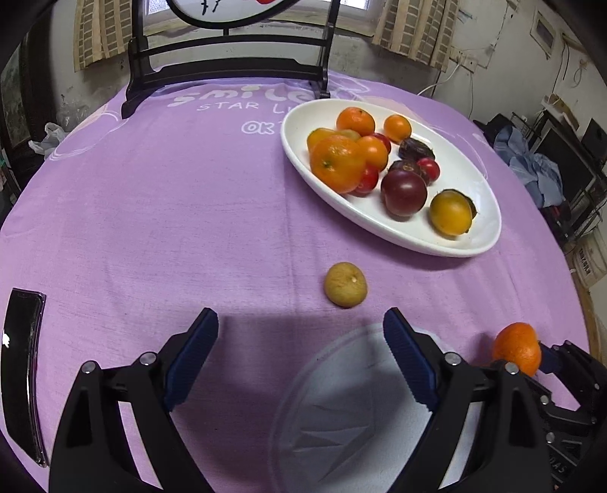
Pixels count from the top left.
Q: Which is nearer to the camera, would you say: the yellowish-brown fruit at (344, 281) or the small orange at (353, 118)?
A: yellowish-brown fruit
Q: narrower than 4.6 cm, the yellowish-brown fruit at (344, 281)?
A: yep
